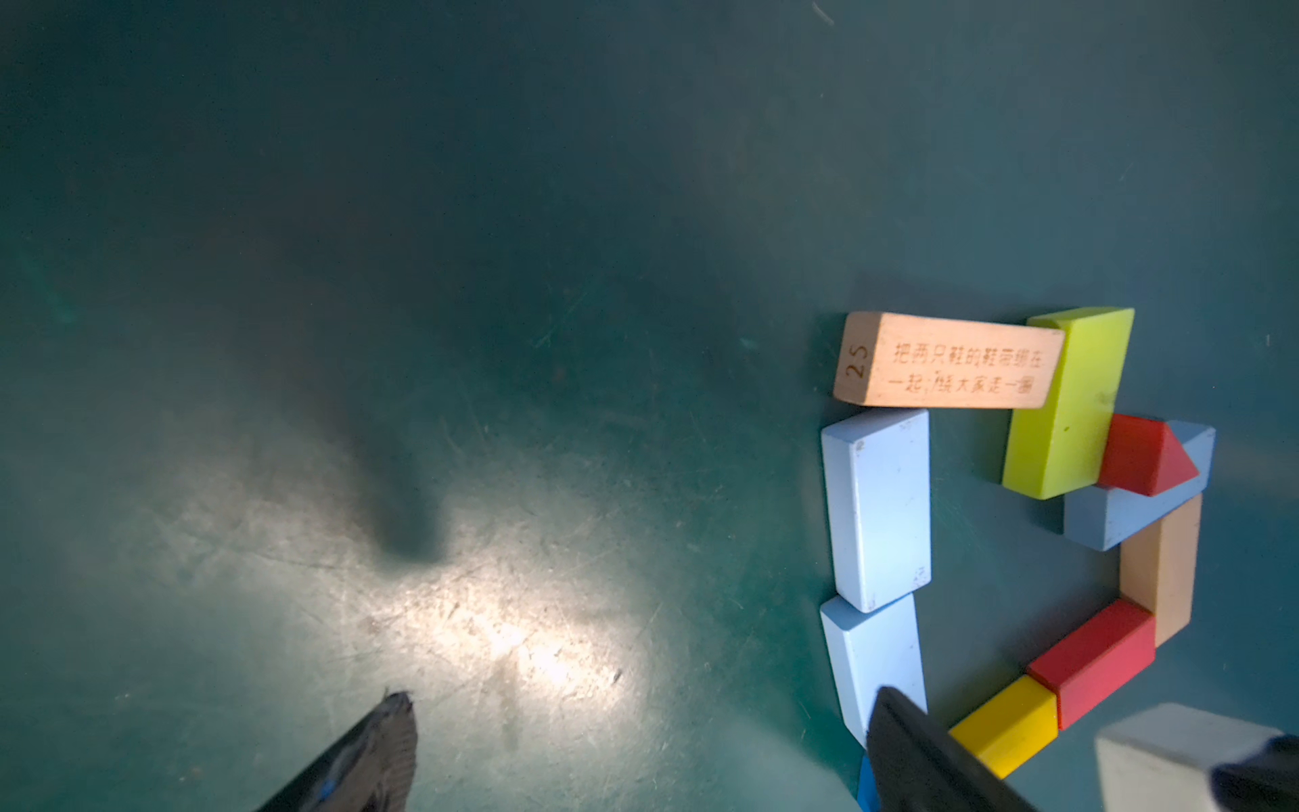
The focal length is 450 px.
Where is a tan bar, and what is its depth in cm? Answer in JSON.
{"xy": [950, 363], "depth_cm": 13.3}
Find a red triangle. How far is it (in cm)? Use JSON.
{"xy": [1141, 457], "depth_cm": 15.5}
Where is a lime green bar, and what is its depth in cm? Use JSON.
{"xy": [1068, 400], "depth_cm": 15.2}
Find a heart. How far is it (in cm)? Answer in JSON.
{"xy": [1159, 562], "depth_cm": 19.5}
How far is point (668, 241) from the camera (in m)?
0.12
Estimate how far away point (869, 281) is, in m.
0.14
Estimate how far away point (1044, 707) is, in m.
0.20
